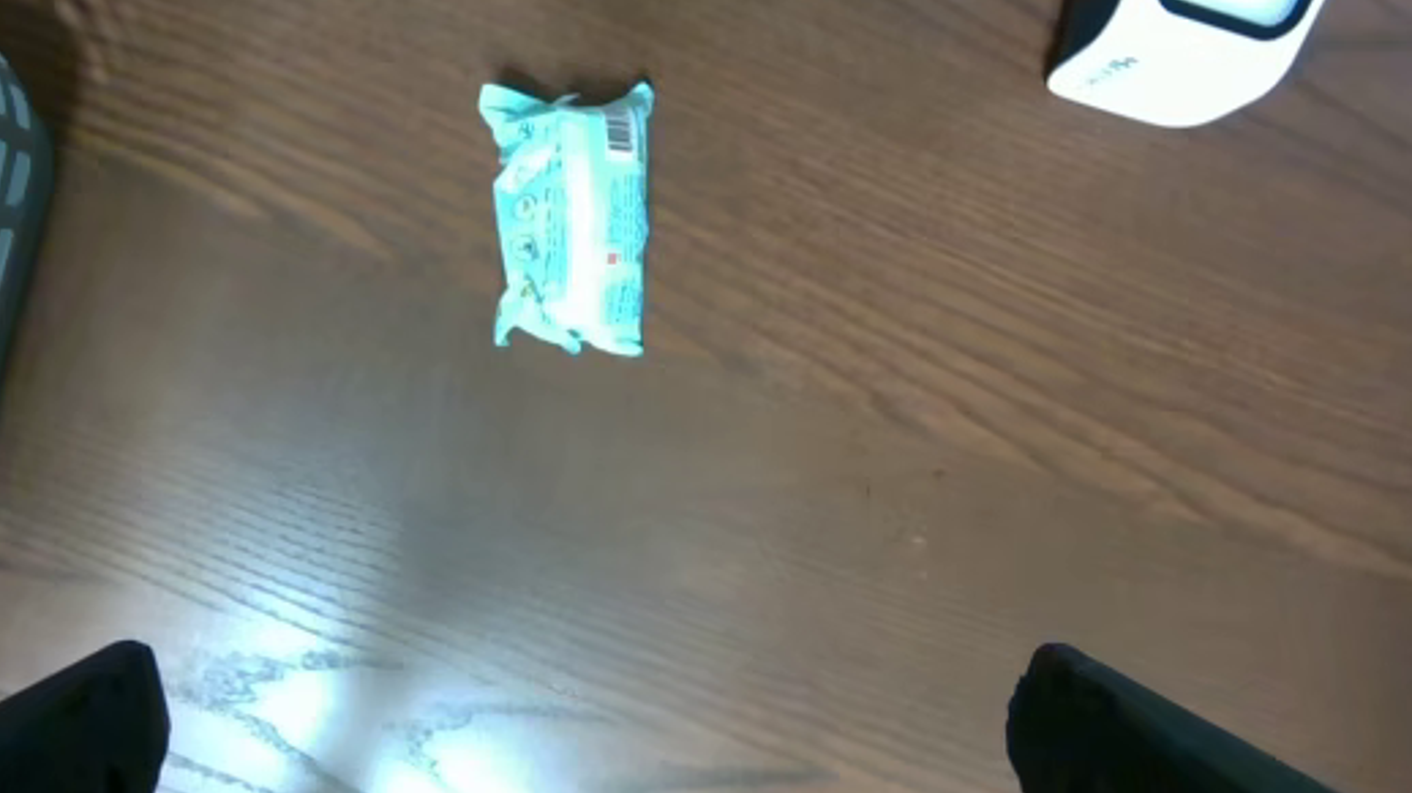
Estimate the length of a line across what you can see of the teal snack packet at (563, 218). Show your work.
Real size ≈ 6.7 cm
Edges: (497, 218), (647, 218)
Apparent size = 647 − 497 = 150 px
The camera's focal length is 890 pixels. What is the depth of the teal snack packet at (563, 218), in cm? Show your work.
Depth = focal length × real size ÷ apparent size = 890 × 6.7 ÷ 150 = 39.8 cm
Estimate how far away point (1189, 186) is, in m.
0.457
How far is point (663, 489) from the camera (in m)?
0.435
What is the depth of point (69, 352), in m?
0.405
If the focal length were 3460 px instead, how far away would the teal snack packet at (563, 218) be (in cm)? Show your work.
Depth = focal length × real size ÷ apparent size = 3460 × 6.7 ÷ 150 = 154.5 cm
